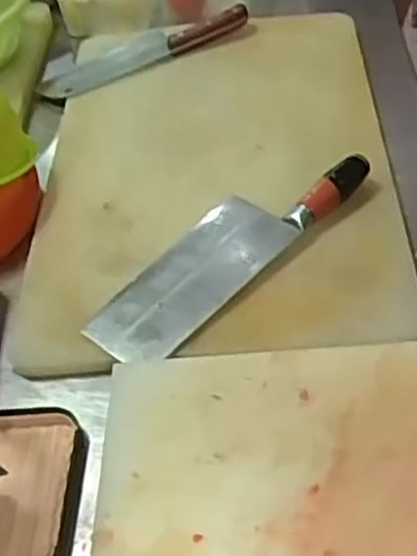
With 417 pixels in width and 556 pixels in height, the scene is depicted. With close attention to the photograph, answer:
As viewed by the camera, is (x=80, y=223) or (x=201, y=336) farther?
(x=80, y=223)

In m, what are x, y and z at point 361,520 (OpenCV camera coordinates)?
(0.099, 0.156, 0.450)

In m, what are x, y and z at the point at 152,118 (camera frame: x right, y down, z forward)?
(-0.058, -0.170, 0.788)

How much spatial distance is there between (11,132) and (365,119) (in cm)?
35.8

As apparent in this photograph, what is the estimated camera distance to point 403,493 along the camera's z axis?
0.458m

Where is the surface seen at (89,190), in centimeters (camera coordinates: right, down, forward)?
(-11.6, -8.6, 72.8)

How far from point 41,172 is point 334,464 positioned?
475mm

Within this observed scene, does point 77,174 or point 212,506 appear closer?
point 212,506

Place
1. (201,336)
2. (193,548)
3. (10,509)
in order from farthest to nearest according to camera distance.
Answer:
(201,336) > (10,509) > (193,548)

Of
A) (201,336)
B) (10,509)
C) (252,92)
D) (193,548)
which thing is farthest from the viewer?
(252,92)

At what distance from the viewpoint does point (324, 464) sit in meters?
0.477

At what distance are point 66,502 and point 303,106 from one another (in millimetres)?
470

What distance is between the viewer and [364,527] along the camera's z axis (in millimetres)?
446

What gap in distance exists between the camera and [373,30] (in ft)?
3.225

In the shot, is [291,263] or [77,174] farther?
[77,174]

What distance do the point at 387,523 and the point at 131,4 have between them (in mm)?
703

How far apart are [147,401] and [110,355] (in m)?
0.082

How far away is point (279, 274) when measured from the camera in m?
0.624

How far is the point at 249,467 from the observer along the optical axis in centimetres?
48.1

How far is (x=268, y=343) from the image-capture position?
562 millimetres

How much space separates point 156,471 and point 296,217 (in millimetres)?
275

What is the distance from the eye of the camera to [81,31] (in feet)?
3.046

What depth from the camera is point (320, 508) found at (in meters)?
0.458
